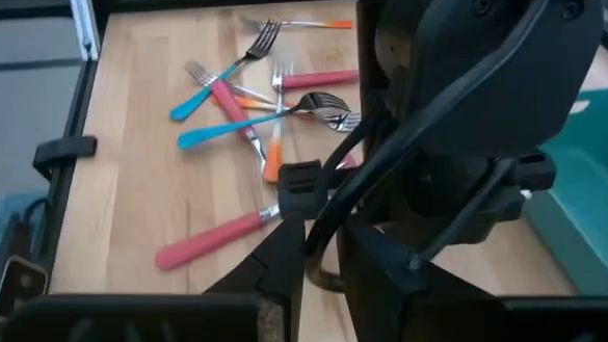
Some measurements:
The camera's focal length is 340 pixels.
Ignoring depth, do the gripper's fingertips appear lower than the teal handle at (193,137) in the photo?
yes
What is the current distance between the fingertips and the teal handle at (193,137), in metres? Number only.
0.260
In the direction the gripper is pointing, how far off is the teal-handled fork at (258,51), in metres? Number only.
0.373
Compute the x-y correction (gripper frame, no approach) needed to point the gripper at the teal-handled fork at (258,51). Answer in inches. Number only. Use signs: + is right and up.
[-2.0, 1.6]
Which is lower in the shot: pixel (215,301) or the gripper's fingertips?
pixel (215,301)
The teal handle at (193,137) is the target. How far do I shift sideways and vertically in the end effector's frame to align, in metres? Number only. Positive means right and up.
[-0.106, -0.038]
